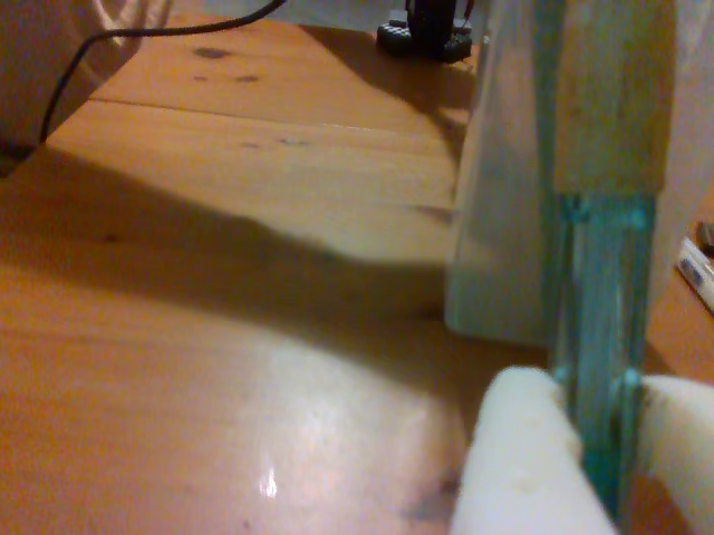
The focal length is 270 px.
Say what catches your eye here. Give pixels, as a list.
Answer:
- teal-green pen (598, 333)

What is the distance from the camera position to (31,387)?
0.369 ft
